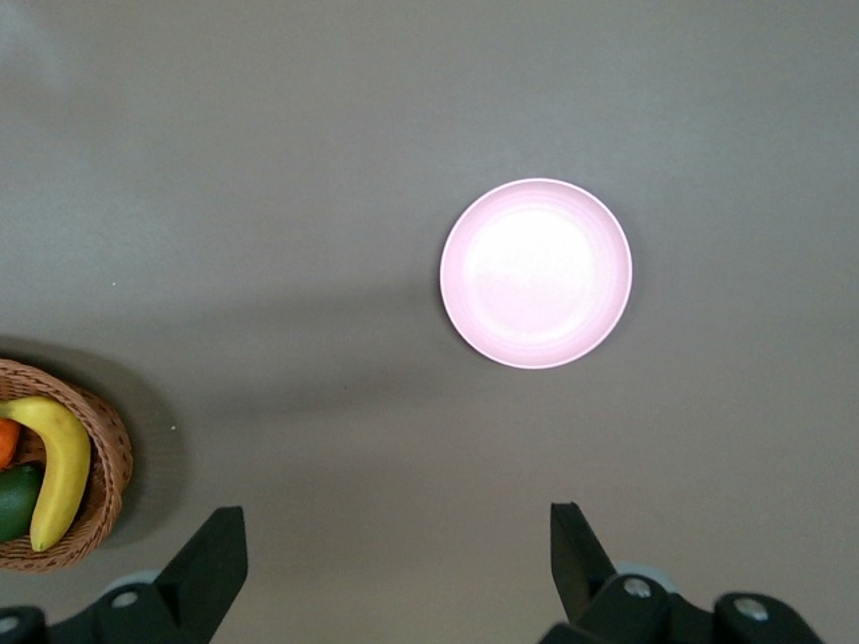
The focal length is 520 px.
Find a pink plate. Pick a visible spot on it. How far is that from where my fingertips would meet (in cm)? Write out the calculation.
Where the fingertips would meet: pixel (398, 513), depth ≈ 16.4 cm
Pink plate: pixel (534, 260), depth ≈ 55.4 cm
Ahead = object depth - fingertip depth = 55.4 - 16.4 = 39.0 cm
Right of the fingertips ≈ 12.0 cm
Down from the fingertips ≈ -12.7 cm
Straight-line distance = sqrt(ahead^2 + right^2 + down^2) = sqrt(39.0^2 + 12.0^2 + (-12.7)^2) = 42.7 cm
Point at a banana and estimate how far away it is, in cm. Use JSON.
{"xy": [63, 436], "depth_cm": 55.3}
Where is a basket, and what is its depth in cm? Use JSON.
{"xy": [31, 385], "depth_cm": 53.9}
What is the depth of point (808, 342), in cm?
56.2
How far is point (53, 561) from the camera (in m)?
0.58
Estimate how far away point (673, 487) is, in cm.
59.8
